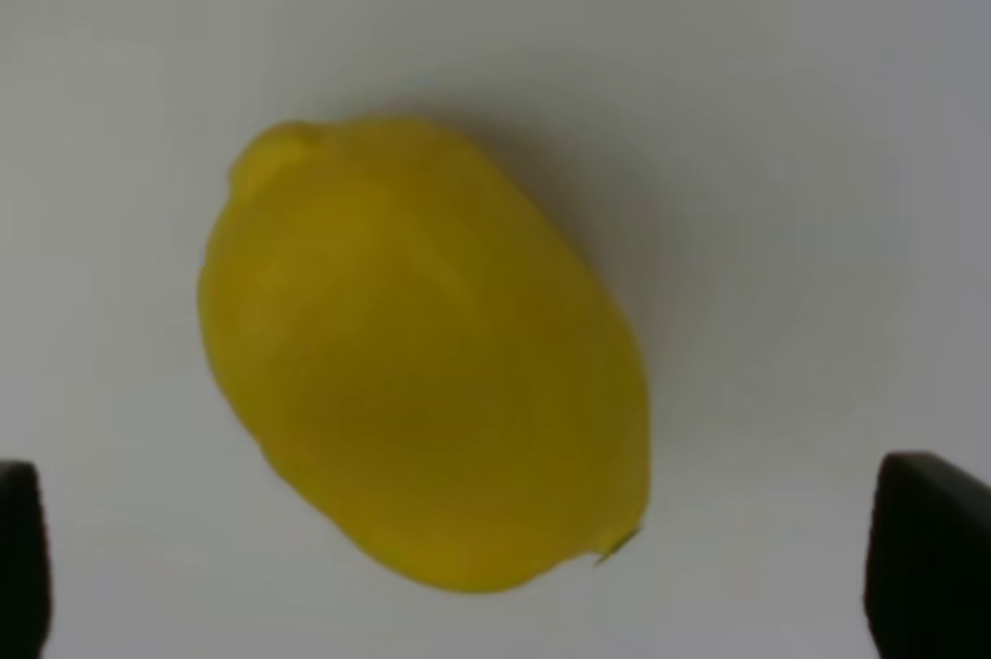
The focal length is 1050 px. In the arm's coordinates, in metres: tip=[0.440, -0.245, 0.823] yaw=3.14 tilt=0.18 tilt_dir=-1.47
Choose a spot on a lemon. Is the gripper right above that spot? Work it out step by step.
Lemon: pixel (421, 353)
Where the gripper would land: (462, 379)
Error right in the picture: about -0.006 m
Error up in the picture: about 0.004 m
Picture right, in the arm's axes = (cos(yaw), sin(yaw)) = (cos(3.14), sin(3.14)) = (-1.000, 0.002)
Picture up, in the arm's axes = (-sin(yaw), cos(yaw)) = (-0.002, -1.000)
Move = error right * picture right + error up * picture up = -0.006 * (-1.000, 0.002) + 0.004 * (-0.002, -1.000) = (0.006, -0.004) m
New position = tip + move = (0.440, -0.245) + (0.006, -0.004) = (0.446, -0.249) m
Length of the move = sqrt(0.006^2 + (-0.004)^2) = 0.007 m
Lined up (within 0.02 m)? 0.007 < 0.02, so yes
